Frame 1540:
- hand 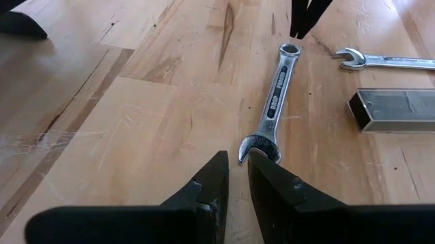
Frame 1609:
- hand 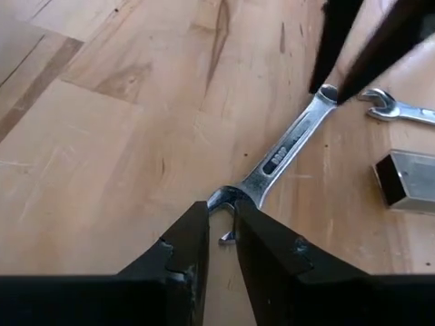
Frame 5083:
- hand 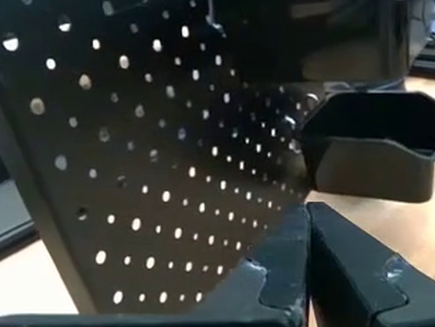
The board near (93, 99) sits 212 mm from the camera.
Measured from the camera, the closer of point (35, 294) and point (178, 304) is point (178, 304).
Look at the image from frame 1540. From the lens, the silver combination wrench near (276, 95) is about 146 mm away.
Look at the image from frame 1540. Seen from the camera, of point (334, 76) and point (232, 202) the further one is point (334, 76).
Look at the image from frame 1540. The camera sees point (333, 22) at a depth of 206 mm.
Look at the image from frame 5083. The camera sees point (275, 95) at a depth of 347 mm.
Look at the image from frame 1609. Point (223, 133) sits 154 mm from the camera.
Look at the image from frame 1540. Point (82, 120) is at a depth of 135 mm.
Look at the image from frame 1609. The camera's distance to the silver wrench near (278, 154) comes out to 149 mm.
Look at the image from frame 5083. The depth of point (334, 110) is 417 mm.
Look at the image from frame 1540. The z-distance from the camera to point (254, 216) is 104 mm.
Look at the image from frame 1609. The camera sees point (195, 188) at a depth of 133 mm.
